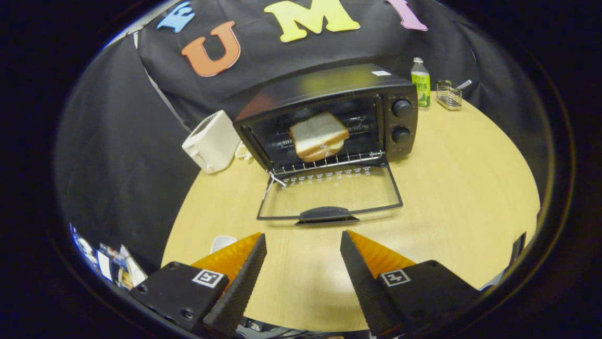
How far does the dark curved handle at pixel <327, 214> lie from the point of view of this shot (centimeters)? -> I'd say 26.8 centimeters.
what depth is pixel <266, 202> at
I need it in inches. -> Roughly 14.7 inches from the viewpoint.
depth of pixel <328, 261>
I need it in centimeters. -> The camera is 23.3 centimeters from pixel <328, 261>.
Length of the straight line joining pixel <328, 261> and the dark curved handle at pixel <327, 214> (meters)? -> Roughly 0.094 meters in a straight line.
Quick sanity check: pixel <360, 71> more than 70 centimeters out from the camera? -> No
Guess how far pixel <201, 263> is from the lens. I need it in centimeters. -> It's roughly 7.9 centimeters from the lens.
